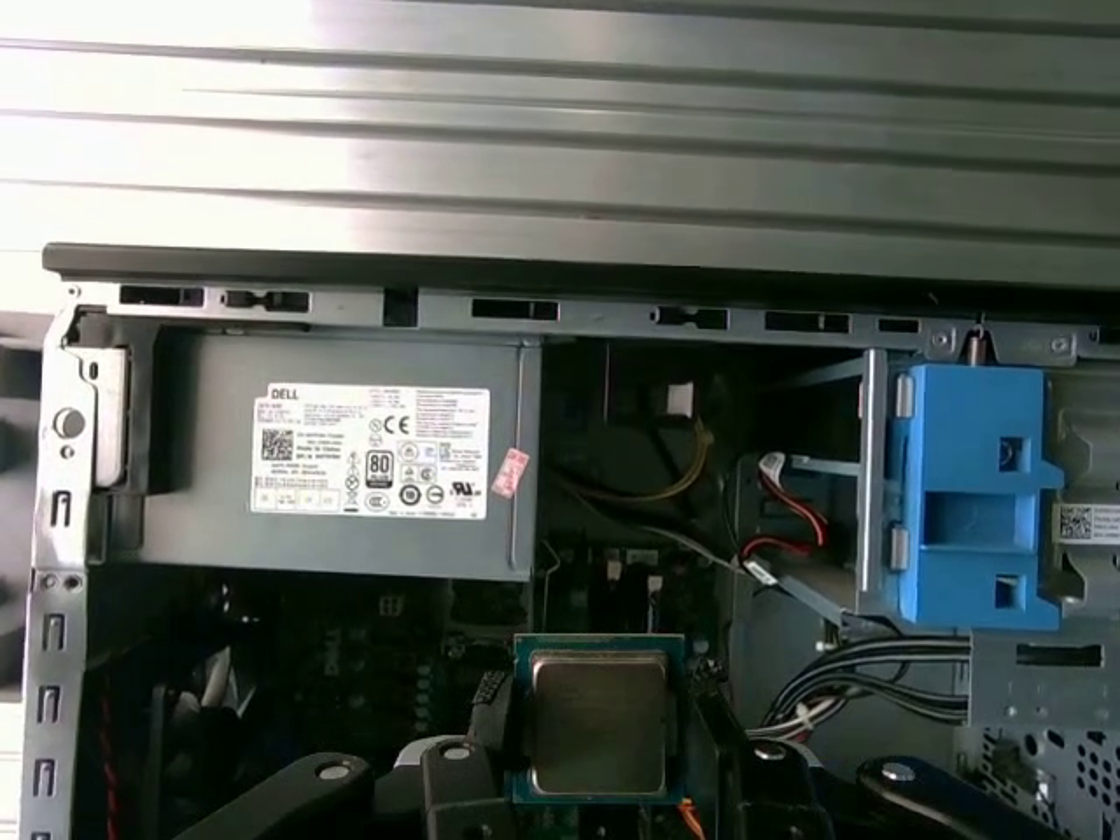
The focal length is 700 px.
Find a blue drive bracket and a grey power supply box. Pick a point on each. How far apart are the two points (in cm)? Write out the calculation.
Blue drive bracket: at (970, 473), depth ≈ 21.3 cm
Grey power supply box: at (371, 455), depth ≈ 22.7 cm
Difference across the image ≈ 18.9 cm
Depth difference = 22.7 − 21.3 = 1.4 cm
Straight-line distance = √(difference across the image² + depth difference²) = √(18.9² + 1.4²) = 19.0 cm
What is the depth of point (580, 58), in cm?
38.7
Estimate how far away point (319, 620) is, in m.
0.366
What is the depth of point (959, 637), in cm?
27.3
